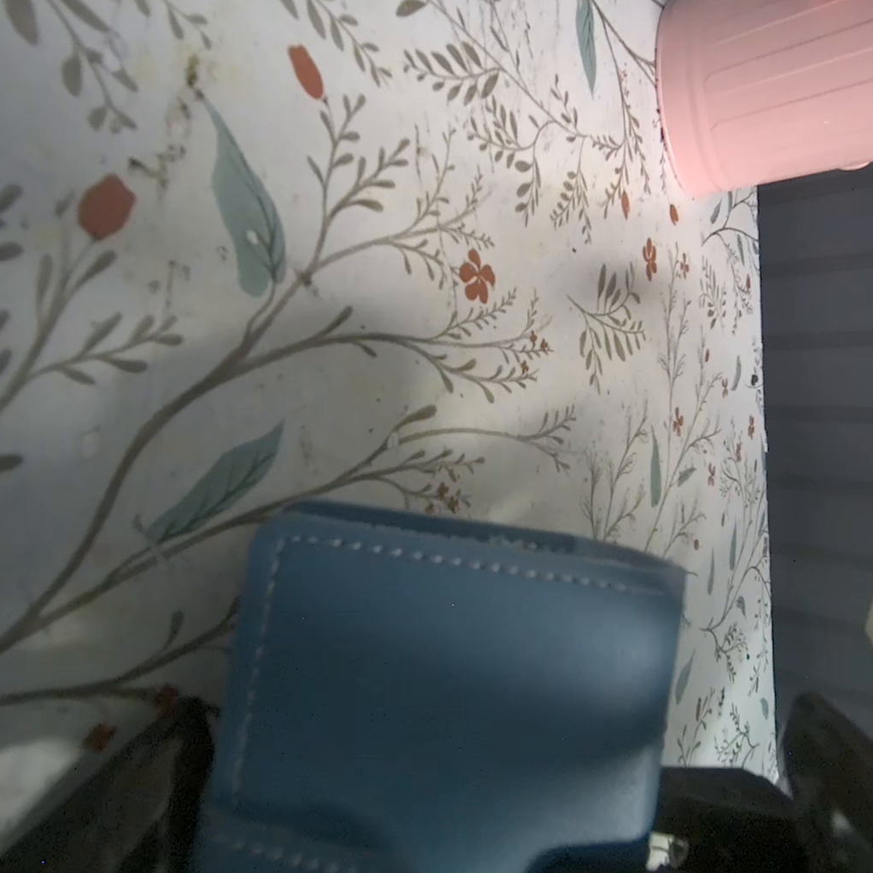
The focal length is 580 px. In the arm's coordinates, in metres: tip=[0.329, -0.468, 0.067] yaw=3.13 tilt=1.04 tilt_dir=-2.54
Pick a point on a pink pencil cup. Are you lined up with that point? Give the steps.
Pink pencil cup: at (813, 59)
Where the gripper would land if lowered straight down: (490, 732)
Gap right in the picture ~ 0.180 m
Gap up in the picture ~ 0.186 m
Picture right, in the arm's axes = (cos(yaw), sin(yaw)) = (cos(3.13), sin(3.13)) = (-1.000, 0.012)
Picture up, in the arm's axes = (-sin(yaw), cos(yaw)) = (-0.012, -1.000)
Move = gap right * picture right + gap up * picture up = 0.180 * (-1.000, 0.012) + 0.186 * (-0.012, -1.000) = (-0.182, -0.184) m
Goal = tip + move = (0.329, -0.468) + (-0.182, -0.184) = (0.147, -0.652) m
Length of the move = sqrt((-0.182)**2 + (-0.184)**2) = 0.259 m
Lined up (within 0.02 m)? 0.259 >= 0.02, so no
